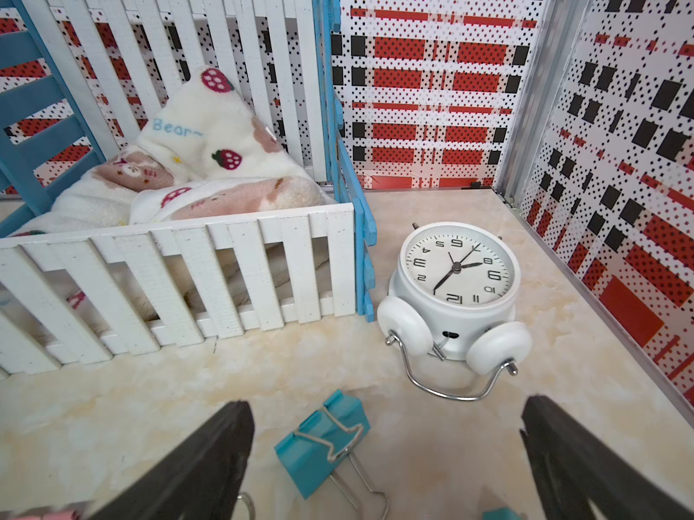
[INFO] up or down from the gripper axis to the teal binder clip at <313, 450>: down
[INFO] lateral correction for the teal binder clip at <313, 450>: left by 0.04 m
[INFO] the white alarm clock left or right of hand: right
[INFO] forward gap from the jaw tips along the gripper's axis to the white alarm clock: 0.11 m
